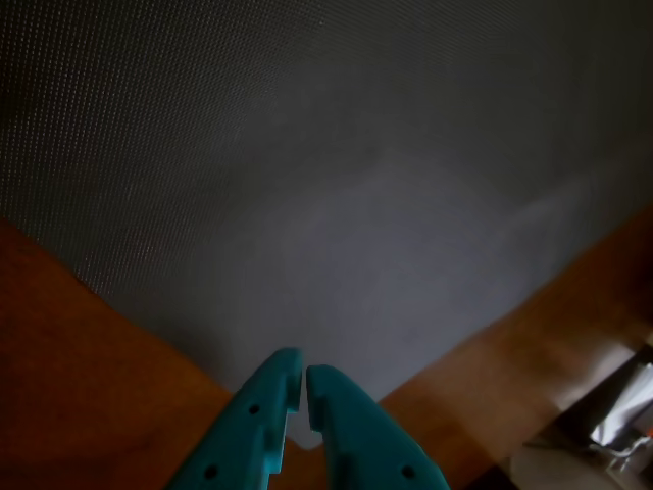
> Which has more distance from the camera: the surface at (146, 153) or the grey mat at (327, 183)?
the grey mat at (327, 183)
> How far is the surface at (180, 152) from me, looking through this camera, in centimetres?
about 14.3 cm
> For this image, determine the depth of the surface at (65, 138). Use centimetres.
about 12.2 cm
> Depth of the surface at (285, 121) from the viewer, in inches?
about 6.1 in
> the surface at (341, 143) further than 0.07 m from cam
yep
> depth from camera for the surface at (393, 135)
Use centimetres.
about 17.8 cm
